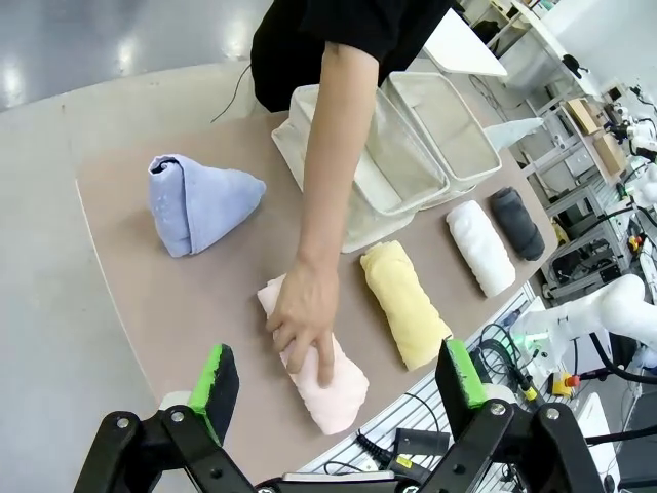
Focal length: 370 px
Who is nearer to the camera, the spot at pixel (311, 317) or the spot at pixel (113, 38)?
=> the spot at pixel (311, 317)
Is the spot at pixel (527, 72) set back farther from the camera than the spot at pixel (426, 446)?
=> yep
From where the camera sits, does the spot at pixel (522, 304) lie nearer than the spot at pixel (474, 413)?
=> nope
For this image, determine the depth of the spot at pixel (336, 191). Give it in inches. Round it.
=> about 18 in
